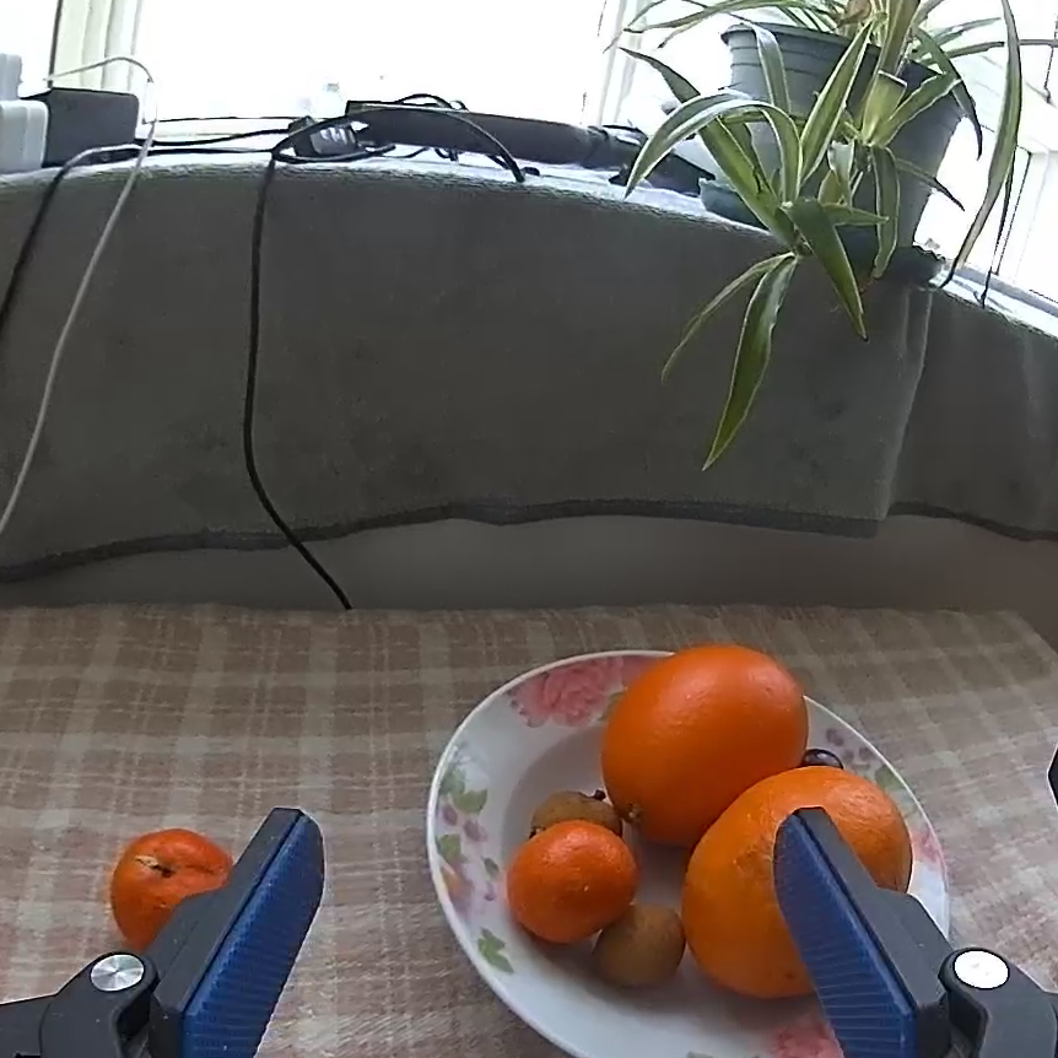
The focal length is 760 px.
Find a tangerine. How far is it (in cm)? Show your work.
Location: (710, 721)
Opposite edges: (611, 801), (784, 668)
Size in the image = sqrt((784 - 611)^2 + (801 - 668)^2) = 218 px
Physical size: about 7.3 cm
Distance = focal length * physical size / size in the image = 760 * 7.3 / 218 = 25.4 cm
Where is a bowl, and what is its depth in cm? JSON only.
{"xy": [696, 1041], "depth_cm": 18.5}
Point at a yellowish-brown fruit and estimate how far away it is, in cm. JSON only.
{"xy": [641, 948], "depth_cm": 20.3}
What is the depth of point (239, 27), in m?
0.734
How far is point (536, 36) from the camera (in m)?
0.848
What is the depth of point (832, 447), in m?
0.374
